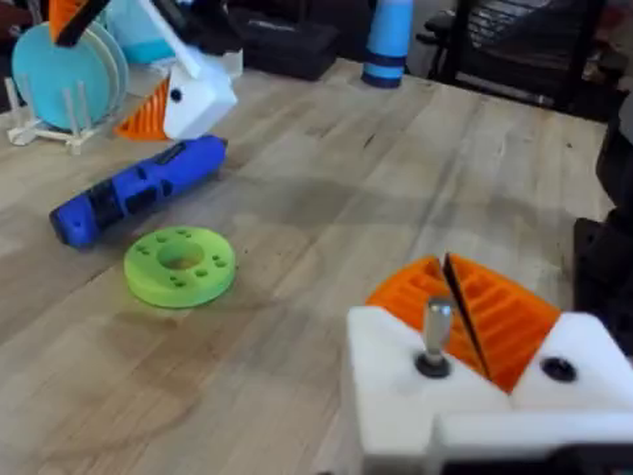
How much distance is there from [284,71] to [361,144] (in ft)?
0.892

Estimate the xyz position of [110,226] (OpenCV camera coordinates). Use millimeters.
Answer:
(-186, -10, 440)

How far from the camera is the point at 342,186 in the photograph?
563 millimetres

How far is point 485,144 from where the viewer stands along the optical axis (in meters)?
0.709

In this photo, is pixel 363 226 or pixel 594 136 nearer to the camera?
pixel 363 226

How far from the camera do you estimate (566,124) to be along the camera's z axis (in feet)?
2.672

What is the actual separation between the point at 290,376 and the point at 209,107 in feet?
0.668

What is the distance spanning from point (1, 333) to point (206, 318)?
141 millimetres

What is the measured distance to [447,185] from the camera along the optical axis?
59.4 cm

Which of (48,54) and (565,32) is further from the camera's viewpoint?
(565,32)

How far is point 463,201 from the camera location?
567 mm

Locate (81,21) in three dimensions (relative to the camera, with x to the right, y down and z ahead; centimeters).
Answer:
(-18.8, -17.2, 39.1)

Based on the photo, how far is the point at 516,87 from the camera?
163.1 centimetres

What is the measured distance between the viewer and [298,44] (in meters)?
0.824

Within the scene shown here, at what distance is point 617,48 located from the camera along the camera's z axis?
1.610 meters

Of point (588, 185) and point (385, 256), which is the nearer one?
point (385, 256)

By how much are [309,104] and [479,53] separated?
44.20 inches

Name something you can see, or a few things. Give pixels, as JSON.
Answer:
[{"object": "screw", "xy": [435, 334]}]
